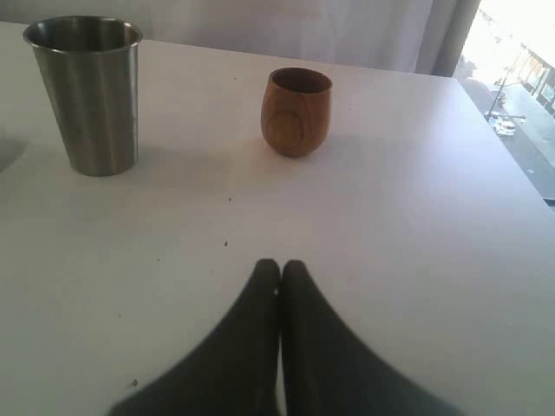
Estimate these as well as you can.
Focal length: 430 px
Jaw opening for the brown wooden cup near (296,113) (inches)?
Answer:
Roughly 2.8 inches.
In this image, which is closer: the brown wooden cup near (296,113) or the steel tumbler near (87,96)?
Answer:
the steel tumbler
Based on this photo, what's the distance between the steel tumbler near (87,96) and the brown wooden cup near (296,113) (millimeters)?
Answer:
Approximately 185 millimeters.
